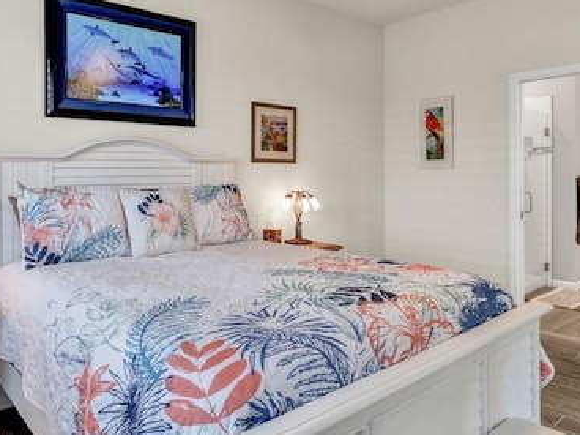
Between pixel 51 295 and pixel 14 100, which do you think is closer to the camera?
pixel 51 295

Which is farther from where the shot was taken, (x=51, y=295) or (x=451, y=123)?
(x=451, y=123)

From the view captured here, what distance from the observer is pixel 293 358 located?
1.33m

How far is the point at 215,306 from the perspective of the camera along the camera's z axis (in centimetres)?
167

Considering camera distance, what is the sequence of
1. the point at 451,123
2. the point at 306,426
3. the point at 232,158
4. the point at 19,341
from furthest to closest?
the point at 451,123 → the point at 232,158 → the point at 19,341 → the point at 306,426

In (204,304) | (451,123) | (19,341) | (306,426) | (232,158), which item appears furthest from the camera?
(451,123)

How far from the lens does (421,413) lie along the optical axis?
65.0 inches

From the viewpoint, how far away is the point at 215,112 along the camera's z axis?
3.70 meters

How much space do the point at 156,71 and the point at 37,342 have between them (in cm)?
205

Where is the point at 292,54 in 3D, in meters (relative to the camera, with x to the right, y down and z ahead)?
(0.01, -1.46, 4.23)

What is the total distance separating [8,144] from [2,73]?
0.41m

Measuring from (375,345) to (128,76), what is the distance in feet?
8.10

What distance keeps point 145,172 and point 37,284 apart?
50.0 inches

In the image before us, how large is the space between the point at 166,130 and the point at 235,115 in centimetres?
66

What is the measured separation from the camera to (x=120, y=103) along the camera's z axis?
10.2ft

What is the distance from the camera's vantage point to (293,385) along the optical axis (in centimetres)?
129

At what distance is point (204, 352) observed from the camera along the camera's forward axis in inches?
51.7

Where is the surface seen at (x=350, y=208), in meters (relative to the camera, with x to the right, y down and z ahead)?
(0.59, -0.10, 4.88)

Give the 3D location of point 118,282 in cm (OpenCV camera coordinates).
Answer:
(-72, 27, 199)

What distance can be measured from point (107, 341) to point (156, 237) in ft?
4.04

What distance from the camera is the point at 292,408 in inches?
49.8

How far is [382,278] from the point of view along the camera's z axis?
6.97ft

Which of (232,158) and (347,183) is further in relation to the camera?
(347,183)
